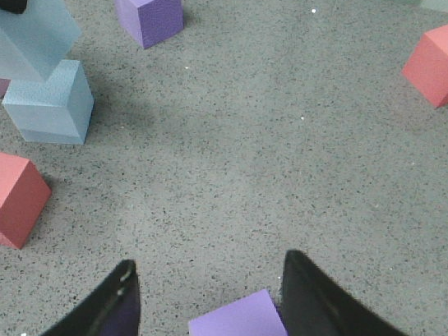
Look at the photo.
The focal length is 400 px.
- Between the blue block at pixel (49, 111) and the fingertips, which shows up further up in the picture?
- The blue block at pixel (49, 111) is further up in the picture.
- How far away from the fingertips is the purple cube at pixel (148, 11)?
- The purple cube at pixel (148, 11) is located 41.3 centimetres from the end effector's fingertips.
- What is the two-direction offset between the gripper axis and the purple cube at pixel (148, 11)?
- To center the purple cube at pixel (148, 11) on the tool axis, the gripper moves 7.3 centimetres left and 8.3 centimetres up.
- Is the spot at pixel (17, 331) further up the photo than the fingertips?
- No.
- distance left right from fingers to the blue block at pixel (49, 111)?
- The arm's lateral step to align the jaws with the blue block at pixel (49, 111) is 15.2 centimetres left.
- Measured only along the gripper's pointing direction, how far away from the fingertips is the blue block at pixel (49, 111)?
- Measured along the approach axis, the fingertips are short of the blue block at pixel (49, 111) by 27.8 centimetres.
